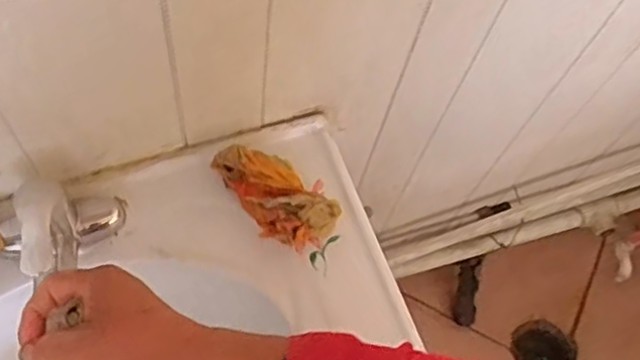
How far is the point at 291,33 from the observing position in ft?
1.852

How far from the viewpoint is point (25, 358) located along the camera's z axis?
14.55 inches

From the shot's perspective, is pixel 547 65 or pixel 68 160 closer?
pixel 68 160

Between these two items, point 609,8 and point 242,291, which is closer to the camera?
point 242,291

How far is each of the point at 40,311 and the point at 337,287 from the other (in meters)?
0.316

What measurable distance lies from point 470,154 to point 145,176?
55.7 cm

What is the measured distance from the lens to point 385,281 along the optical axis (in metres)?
0.639

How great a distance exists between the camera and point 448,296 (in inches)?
58.12

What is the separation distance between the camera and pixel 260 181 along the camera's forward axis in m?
0.626

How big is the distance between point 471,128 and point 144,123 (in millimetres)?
499

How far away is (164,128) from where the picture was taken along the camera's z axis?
0.620 m

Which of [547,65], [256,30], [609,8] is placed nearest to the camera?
[256,30]

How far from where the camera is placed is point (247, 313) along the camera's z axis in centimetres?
61.3

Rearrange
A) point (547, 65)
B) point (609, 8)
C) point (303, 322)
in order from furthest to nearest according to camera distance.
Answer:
point (547, 65) > point (609, 8) > point (303, 322)

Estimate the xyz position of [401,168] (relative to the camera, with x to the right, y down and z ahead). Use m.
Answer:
(0.111, -0.017, 0.960)

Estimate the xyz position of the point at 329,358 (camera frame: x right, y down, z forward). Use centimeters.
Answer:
(0.2, 8.9, 33.0)

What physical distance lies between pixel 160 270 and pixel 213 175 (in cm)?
11.3

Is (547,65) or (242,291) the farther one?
(547,65)

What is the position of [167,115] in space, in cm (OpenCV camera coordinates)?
(-15.1, -6.3, 60.3)

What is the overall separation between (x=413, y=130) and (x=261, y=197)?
0.311 meters

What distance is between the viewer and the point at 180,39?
1.677 feet

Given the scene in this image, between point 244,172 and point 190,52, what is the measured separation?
0.151m

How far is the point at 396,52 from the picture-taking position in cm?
66.2
